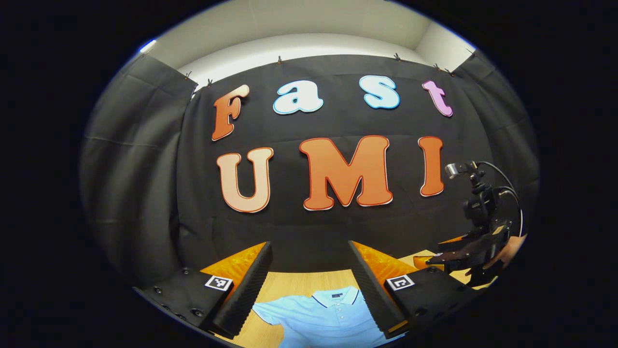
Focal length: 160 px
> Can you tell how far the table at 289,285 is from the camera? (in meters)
0.536 meters, roughly.
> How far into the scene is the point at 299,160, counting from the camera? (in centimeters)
It's 66.0 centimeters away.
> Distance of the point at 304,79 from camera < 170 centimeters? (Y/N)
Y.
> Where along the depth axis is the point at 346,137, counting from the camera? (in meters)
Approximately 0.639 meters.
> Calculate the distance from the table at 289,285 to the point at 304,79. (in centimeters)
Looks like 118.2 centimeters.
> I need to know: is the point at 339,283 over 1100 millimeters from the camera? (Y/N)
N.
